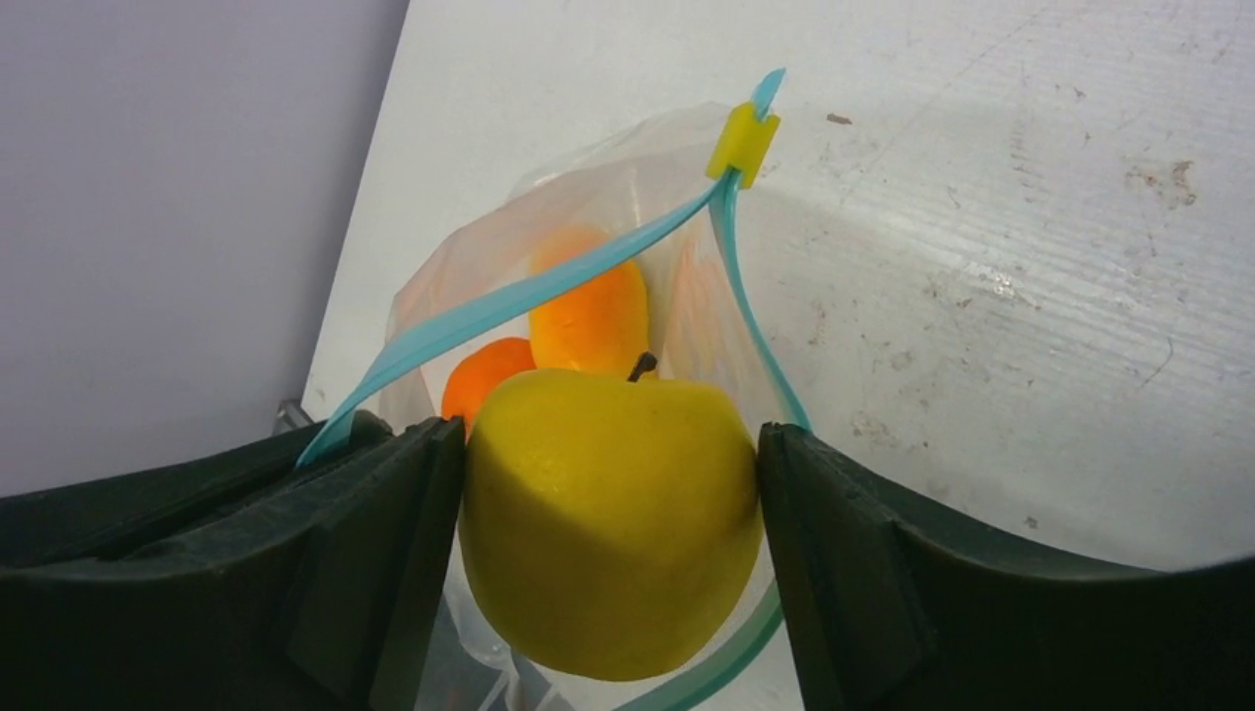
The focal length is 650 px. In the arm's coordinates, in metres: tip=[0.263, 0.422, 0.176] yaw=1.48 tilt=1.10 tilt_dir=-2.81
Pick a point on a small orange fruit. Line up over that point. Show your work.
Small orange fruit: pixel (477, 369)
Going straight down, the gripper lands at: (609, 433)
Offset right in the picture ≈ -0.176 m
Offset up in the picture ≈ 0.025 m
Picture right, in the arm's axes = (cos(yaw), sin(yaw)) = (cos(1.48), sin(1.48)) = (0.091, 0.996)
Picture up, in the arm's axes = (-sin(yaw), cos(yaw)) = (-0.996, 0.091)
Move = offset right × picture right + offset up × picture up = -0.176 × (0.091, 0.996) + 0.025 × (-0.996, 0.091) = (-0.041, -0.173) m
New position = tip + move = (0.263, 0.422) + (-0.041, -0.173) = (0.222, 0.249) m
Distance to move = √((-0.041)² + (-0.173)²) = 0.178 m
Already lined up (within 0.02 m)? 0.178 ≥ 0.02, so no
